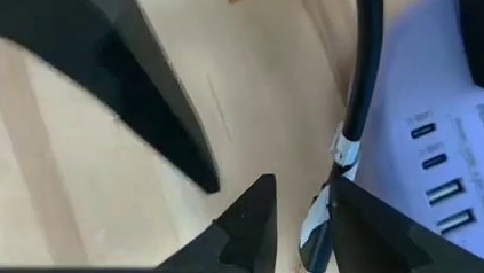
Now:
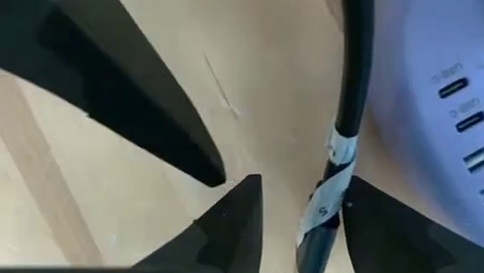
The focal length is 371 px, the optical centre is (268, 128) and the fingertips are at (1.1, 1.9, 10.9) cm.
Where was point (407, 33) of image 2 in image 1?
[390, 79]
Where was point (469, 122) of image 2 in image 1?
[433, 161]
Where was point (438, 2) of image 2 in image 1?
[418, 58]
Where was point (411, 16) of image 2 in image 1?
[394, 65]
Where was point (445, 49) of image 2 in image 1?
[420, 97]
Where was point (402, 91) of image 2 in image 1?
[381, 127]
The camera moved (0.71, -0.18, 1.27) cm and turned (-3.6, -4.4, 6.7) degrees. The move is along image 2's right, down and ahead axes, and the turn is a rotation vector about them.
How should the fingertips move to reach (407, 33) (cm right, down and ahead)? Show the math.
Same point in image 1: (390, 79)
Lens distortion: small
Without the rotation = (390, 79) rotated by (3.6, 4.4, -6.7) degrees = (416, 37)
Parallax in x = 416 - 407 = 9 px, too small to triangulate
Depth by eye ≈ 10.2 cm
Right of the camera = (x - centre x) · depth / focal length = (407 - 268) · 10.2 / 371 = 3.8 cm
Down from the camera = (y - centre y) · depth / focal length = (33 - 128) · 10.2 / 371 = -2.6 cm
Offset = (right, down, depth) - fingertips = (3.8, -2.6, 10.2) - (1.1, 1.9, 10.9) = (2.7, -4.5, -0.7) cm
Between the fingers? no
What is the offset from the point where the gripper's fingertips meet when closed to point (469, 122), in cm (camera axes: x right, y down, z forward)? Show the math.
Same point in image 1: (433, 161)
Lens distortion: small
Without the rotation = (433, 161) rotated by (3.6, 4.4, -6.7) degrees = (469, 117)
Parallax in y = 117 - 122 = -5 px, too small to triangulate
Depth by eye ≈ 10.1 cm
Right of the camera = (x - centre x) · depth / focal length = (469 - 268) · 10.1 / 371 = 5.5 cm
Down from the camera = (y - centre y) · depth / focal length = (122 - 128) · 10.1 / 371 = -0.2 cm
Offset = (right, down, depth) - fingertips = (5.5, -0.2, 10.1) - (1.1, 1.9, 10.9) = (4.4, -2.1, -0.8) cm
Between the fingers? no
